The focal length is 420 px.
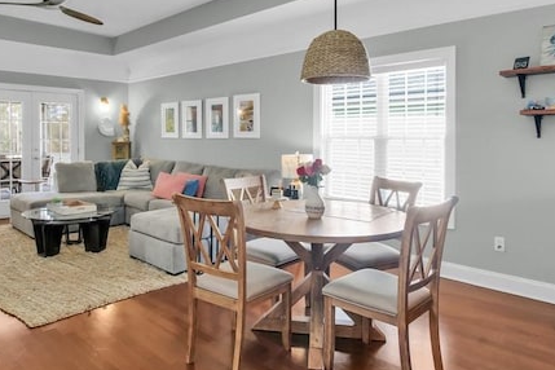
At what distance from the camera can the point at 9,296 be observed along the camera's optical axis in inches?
130

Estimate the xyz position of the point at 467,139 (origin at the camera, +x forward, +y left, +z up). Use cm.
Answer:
(381, -169, 42)

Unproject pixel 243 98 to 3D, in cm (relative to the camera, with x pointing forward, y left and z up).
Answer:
(560, 47, 118)

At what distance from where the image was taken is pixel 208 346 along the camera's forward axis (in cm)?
269

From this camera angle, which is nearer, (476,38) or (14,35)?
(476,38)

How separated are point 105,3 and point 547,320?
5.47 meters

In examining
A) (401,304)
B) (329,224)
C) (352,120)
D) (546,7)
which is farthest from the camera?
(352,120)

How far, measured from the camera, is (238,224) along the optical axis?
220 centimetres

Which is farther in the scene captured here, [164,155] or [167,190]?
[164,155]

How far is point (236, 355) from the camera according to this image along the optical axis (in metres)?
2.26

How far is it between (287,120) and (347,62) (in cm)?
275

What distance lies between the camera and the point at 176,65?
21.8 ft

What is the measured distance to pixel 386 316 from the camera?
2.19 metres

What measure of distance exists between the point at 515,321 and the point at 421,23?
2.65 metres

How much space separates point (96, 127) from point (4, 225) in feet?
7.86

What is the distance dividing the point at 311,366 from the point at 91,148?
251 inches

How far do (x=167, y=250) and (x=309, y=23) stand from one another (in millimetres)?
2944

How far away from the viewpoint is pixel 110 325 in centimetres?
293

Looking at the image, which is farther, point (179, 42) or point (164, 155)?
point (164, 155)

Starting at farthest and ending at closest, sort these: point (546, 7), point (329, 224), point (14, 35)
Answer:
point (14, 35), point (546, 7), point (329, 224)

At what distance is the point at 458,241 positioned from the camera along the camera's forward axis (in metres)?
3.94

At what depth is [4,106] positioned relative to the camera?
20.8 feet

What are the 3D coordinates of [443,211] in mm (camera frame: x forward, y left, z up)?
(2197, -840, -129)
